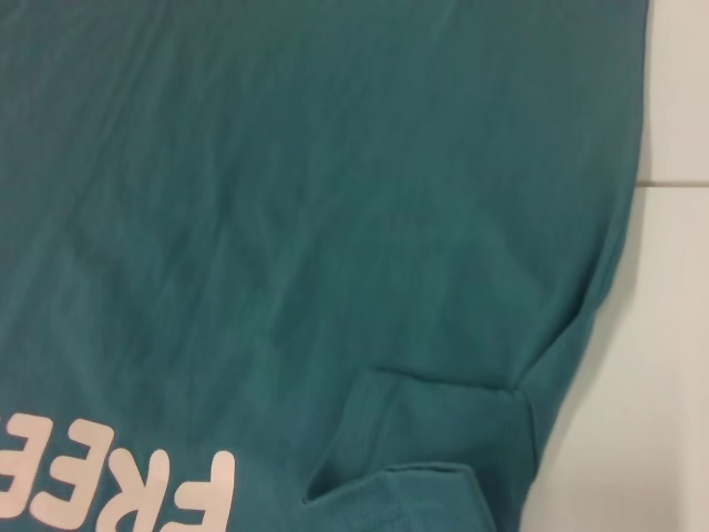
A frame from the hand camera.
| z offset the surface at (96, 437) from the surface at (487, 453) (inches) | 2.3 |
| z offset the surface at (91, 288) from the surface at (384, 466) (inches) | 4.0 |
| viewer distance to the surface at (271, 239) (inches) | 15.4 |
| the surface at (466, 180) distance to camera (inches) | 14.8 |
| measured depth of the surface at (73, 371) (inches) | 15.1 |
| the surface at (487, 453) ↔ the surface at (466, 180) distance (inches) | 6.0 |
